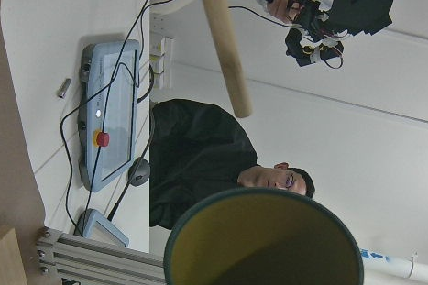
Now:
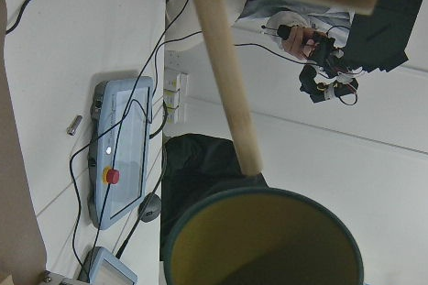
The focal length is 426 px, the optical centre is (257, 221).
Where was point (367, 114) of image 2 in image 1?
[354, 78]
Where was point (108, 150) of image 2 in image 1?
[98, 113]
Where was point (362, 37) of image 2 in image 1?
[347, 0]
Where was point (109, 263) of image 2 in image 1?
[101, 225]
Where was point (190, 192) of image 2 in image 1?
[177, 158]
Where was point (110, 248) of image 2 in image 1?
[102, 210]
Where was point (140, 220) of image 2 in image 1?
[130, 184]
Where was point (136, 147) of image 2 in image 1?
[124, 111]
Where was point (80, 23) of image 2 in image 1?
out of view
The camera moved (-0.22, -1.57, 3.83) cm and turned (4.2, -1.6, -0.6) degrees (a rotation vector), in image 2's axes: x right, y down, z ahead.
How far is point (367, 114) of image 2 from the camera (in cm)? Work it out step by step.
Match in image 1: (354, 78)
Lens distortion: small
With the camera's turn undone = (354, 78) rotated by (-4.2, 1.6, 0.6) degrees = (366, 112)
Disparity in y = 112 − 114 = -2 px, too small to triangulate
Depth ≈ 229.9 cm
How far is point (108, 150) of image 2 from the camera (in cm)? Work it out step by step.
Match in image 1: (98, 113)
Lens distortion: small
With the camera's turn undone = (98, 113) rotated by (-4.2, 1.6, 0.6) degrees = (115, 145)
Disparity in x = 115 − 108 = 7 px, too small to triangulate
Depth ≈ 80.8 cm
